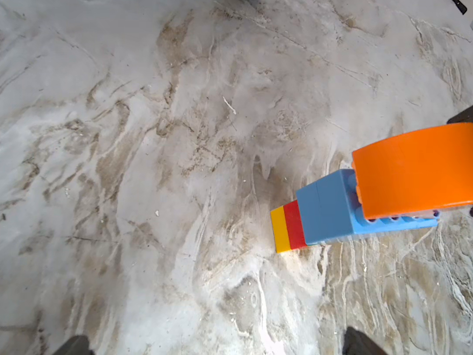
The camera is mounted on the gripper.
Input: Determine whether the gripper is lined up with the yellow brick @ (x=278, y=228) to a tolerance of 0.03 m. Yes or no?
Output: no
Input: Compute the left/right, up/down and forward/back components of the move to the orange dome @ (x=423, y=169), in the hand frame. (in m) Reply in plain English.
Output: My fingers reach the orange dome @ (x=423, y=169) once I move 0.084 m right, 0.037 m up and 0.048 m forward.
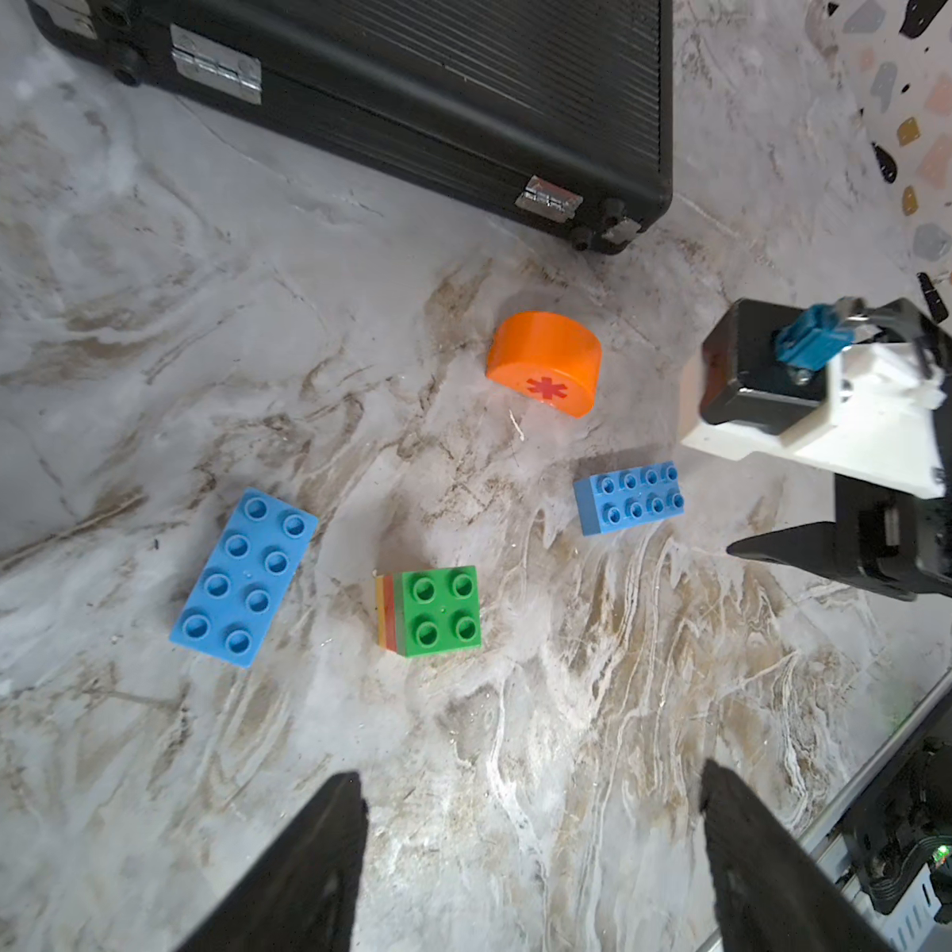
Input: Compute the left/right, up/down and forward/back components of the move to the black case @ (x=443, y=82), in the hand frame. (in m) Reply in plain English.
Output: My fingers reach the black case once I move 0.042 m left, 0.135 m up and 0.236 m forward.
